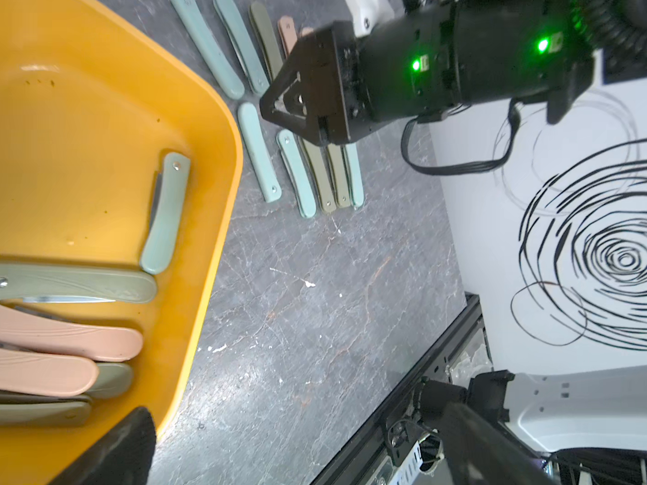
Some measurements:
Need to know the nearer one: the spot at x=332, y=419 or the spot at x=607, y=59. Format: JSON
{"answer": "spot at x=607, y=59"}
Need to know the nearer one: the spot at x=468, y=228 or the spot at x=152, y=433. Format: JSON
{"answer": "spot at x=152, y=433"}
Need to know the nearer one: the spot at x=199, y=240 or the spot at x=517, y=466. Format: JSON
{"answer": "spot at x=517, y=466"}
Tell me the distance between the camera and the spot at x=253, y=29. (Unit: centimetres) Format: JSON
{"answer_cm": 33.3}
I want to know how far the spot at x=152, y=433 is from the spot at x=607, y=59. (Unit: centimetres) Format: JSON
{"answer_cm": 23.2}
Distance between the spot at x=517, y=466 and the spot at x=332, y=419 please
(Unit: centimetres) Format: JSON
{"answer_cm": 32.6}
